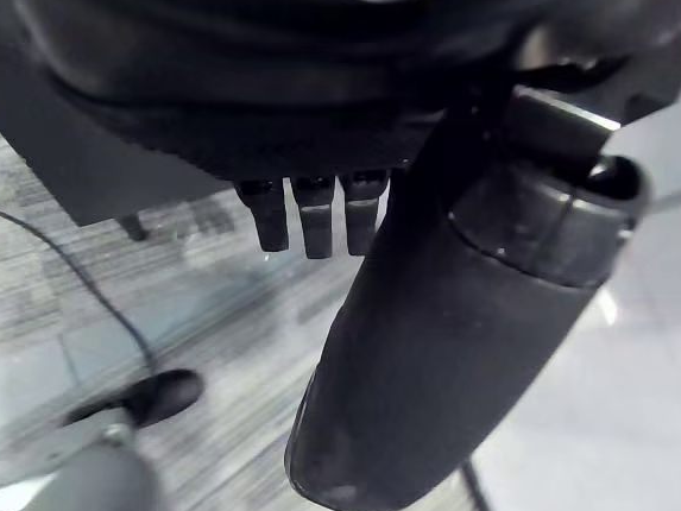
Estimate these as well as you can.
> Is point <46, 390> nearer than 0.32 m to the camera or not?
no
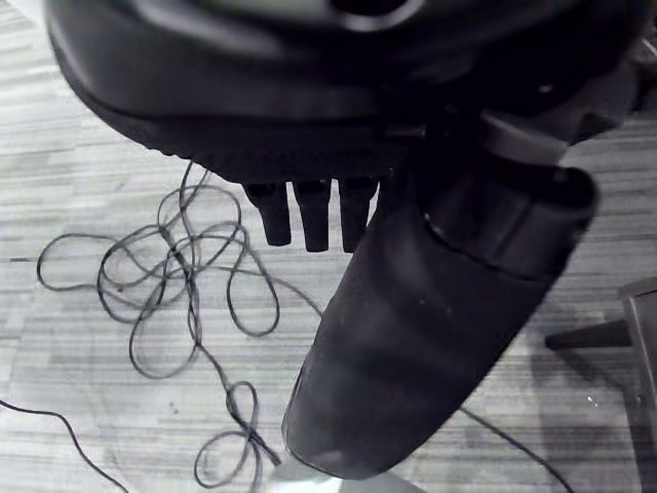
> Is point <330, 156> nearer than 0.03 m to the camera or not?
no
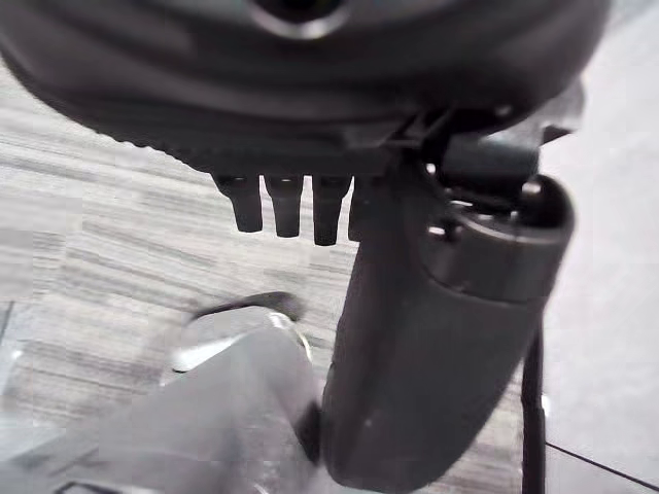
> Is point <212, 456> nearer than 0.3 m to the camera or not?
yes
